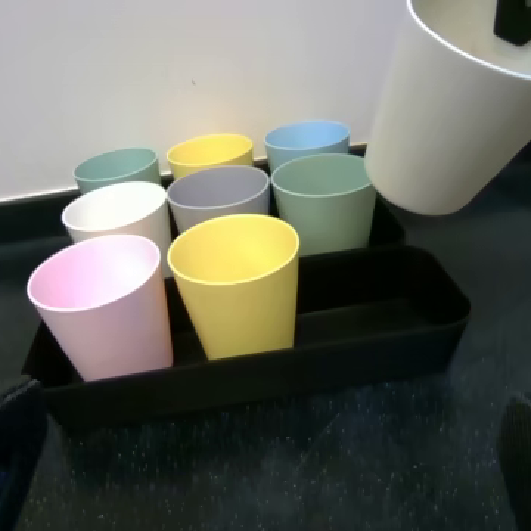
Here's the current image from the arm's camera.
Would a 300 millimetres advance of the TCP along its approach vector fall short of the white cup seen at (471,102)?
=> no
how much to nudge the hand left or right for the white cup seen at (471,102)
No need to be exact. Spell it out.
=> seventy-seven millimetres right
